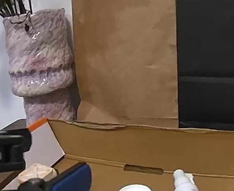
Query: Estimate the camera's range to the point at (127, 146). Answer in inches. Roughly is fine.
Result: 14 in
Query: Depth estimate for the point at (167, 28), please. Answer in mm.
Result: 379 mm
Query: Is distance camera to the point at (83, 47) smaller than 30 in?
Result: Yes
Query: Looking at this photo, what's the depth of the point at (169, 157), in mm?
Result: 335 mm
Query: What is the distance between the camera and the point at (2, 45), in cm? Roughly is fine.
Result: 64 cm
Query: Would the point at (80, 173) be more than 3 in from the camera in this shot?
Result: Yes
